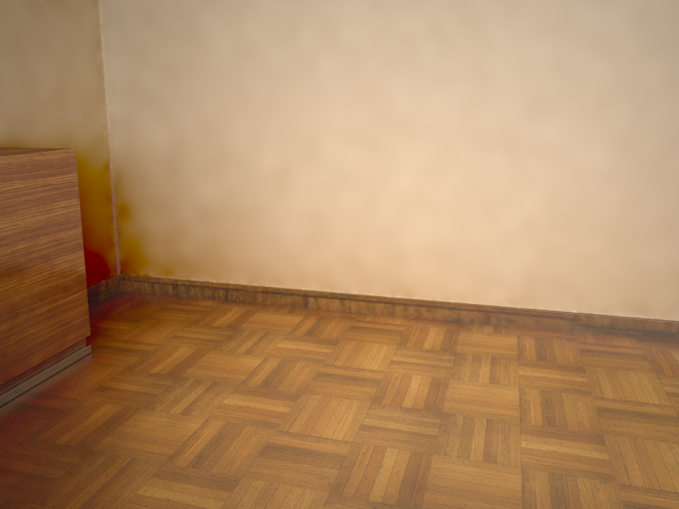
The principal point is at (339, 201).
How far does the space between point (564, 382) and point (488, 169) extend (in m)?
0.99

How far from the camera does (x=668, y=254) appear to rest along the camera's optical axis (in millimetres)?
2594

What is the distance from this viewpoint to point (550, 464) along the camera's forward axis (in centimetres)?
176

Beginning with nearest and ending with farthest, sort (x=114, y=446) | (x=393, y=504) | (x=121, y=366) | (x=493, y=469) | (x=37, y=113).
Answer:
(x=393, y=504)
(x=493, y=469)
(x=114, y=446)
(x=121, y=366)
(x=37, y=113)

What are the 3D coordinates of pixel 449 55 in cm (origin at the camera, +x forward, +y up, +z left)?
(271, 68, -51)

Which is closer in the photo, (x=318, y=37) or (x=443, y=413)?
(x=443, y=413)

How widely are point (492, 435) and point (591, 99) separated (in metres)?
1.51

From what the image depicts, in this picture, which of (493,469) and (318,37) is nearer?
(493,469)

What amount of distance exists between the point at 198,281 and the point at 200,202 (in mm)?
450

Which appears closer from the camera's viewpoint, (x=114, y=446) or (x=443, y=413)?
(x=114, y=446)

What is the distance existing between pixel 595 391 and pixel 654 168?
1015 millimetres

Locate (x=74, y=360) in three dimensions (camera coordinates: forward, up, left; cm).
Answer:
(248, -67, 112)

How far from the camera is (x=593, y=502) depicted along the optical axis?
1.59 m

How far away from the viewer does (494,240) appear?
2793 mm

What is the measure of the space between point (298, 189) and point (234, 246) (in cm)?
50

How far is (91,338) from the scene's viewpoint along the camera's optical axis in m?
2.73

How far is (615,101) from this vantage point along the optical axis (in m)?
2.55

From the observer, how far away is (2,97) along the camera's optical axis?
2.59 m

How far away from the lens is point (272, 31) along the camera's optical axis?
9.60 ft

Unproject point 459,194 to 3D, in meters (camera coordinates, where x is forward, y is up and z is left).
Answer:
(2.80, 0.03, -0.57)

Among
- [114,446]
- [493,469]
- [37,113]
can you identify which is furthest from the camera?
[37,113]

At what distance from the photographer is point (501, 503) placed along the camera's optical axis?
5.21 feet

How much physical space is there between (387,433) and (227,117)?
1.82 m
